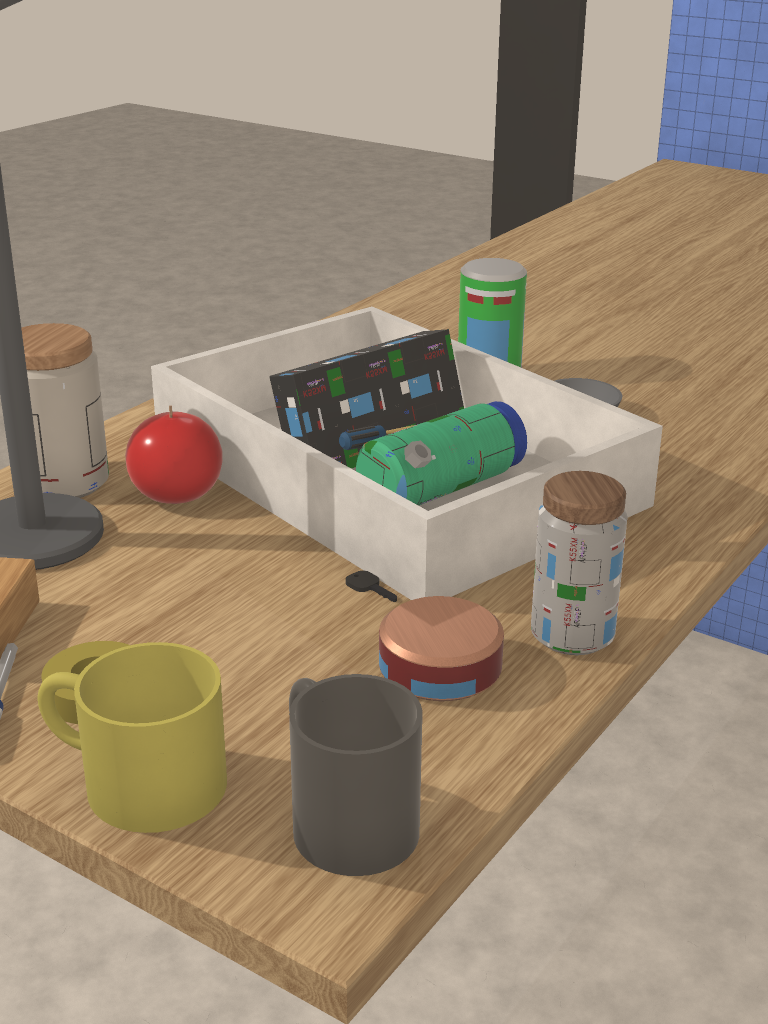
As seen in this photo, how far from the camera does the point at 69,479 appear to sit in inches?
44.41

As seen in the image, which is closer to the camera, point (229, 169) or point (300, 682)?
point (300, 682)

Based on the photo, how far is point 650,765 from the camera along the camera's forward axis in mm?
2230

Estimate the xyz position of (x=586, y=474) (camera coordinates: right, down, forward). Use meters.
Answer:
(0.140, -0.026, 0.922)

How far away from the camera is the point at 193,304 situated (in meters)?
4.257

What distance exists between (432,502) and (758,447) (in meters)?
0.331

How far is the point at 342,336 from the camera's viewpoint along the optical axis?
4.392 feet

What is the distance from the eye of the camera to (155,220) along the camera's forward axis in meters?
5.106

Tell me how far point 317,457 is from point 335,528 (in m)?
0.058

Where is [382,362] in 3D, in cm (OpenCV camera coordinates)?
(-0.1, -13.2, 118.0)

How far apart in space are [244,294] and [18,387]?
3394 mm

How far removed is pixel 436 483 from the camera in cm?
110.3

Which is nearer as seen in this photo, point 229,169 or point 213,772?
point 213,772

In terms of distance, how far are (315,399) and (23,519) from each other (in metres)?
0.262

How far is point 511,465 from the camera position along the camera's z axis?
1.173 meters

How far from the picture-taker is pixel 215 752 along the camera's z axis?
2.563ft

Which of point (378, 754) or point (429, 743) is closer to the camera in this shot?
point (378, 754)
